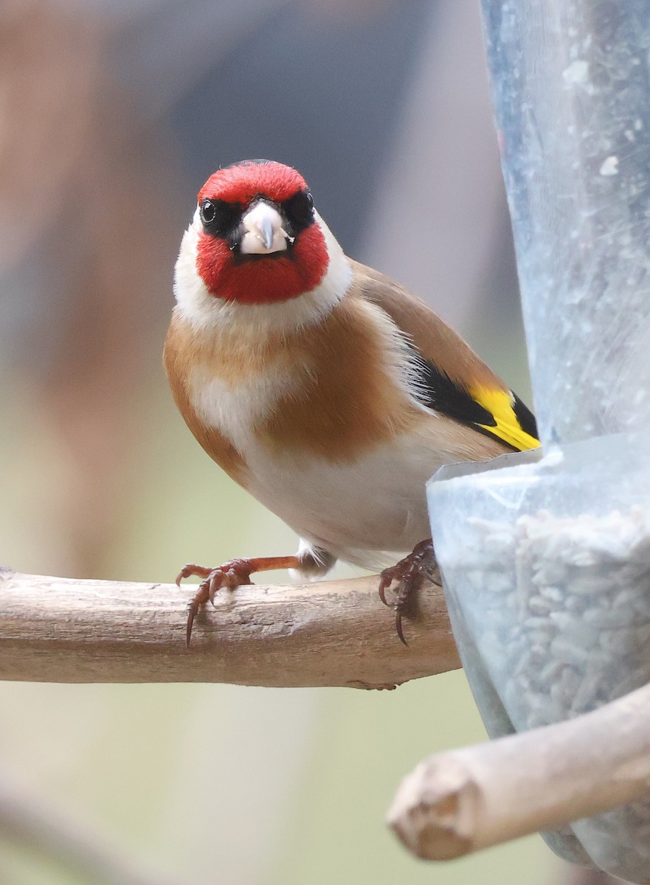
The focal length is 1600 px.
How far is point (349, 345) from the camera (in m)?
0.30
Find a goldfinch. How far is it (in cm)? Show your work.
Position in the image: (319, 383)
Edge pixels: (210, 178), (429, 574)
Size in the image = √((429 - 210)² + (574 - 178)²) = 453 px
Real size ≈ 8.5 cm
Distance from the camera = focal length · real size / size in the image = 1600 · 8.5 / 453 = 30.0 cm
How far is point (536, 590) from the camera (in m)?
0.20
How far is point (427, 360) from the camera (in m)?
0.31
